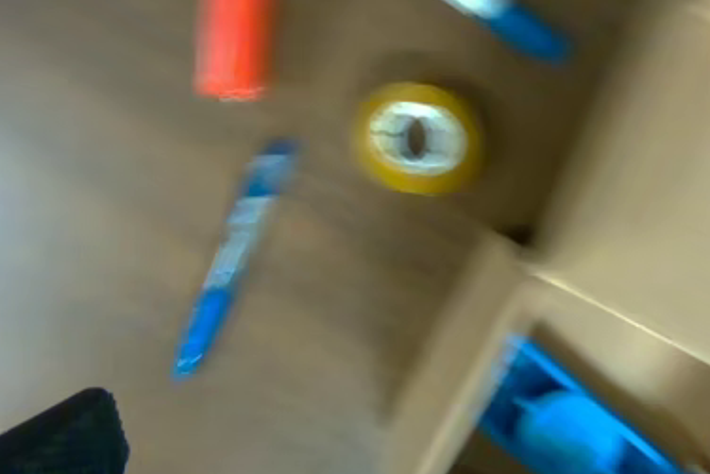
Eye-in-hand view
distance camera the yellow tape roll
approximately 31.4 centimeters
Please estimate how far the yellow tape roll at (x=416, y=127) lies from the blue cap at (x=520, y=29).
approximately 7.2 centimeters
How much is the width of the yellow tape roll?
approximately 6.4 centimeters
